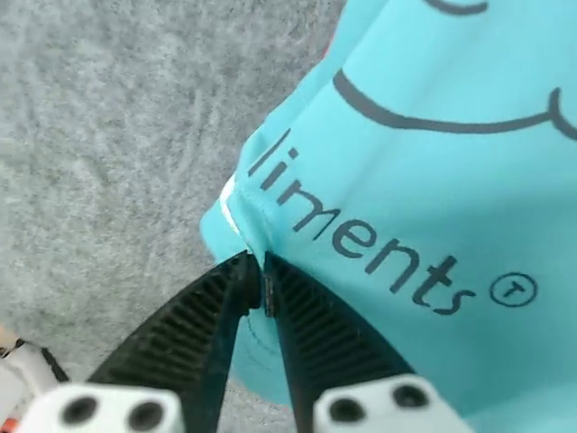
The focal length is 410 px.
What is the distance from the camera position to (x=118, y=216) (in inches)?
8.11

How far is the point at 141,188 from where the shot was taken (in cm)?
19.8

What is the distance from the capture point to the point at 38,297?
231 millimetres

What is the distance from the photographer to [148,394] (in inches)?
3.00

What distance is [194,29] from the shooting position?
0.164 meters

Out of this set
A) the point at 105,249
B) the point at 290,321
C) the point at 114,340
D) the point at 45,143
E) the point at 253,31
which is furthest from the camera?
the point at 114,340

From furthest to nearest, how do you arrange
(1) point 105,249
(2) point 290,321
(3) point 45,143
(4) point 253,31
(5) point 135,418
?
(1) point 105,249 > (3) point 45,143 > (4) point 253,31 > (2) point 290,321 > (5) point 135,418

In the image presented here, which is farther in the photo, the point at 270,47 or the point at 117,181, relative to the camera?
the point at 117,181

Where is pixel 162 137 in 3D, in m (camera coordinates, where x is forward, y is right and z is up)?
(0.186, -0.055, 0.034)

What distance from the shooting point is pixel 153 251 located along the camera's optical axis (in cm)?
21.5

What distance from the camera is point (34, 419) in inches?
2.75

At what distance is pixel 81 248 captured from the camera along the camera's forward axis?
8.49 inches

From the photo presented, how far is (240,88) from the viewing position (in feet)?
0.570

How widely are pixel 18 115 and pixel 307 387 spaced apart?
0.177 m

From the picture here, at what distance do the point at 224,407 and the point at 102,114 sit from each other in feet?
0.648

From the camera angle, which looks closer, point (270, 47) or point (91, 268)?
point (270, 47)

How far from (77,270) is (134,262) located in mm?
32

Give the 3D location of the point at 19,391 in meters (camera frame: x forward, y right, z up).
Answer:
(0.227, -0.147, -0.100)

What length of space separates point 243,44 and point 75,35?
6.8 cm

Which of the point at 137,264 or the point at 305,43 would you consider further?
the point at 137,264

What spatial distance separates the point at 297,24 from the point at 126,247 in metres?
0.138

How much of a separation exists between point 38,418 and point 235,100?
136 mm

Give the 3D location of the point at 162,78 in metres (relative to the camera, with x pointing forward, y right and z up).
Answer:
(0.173, -0.051, 0.056)
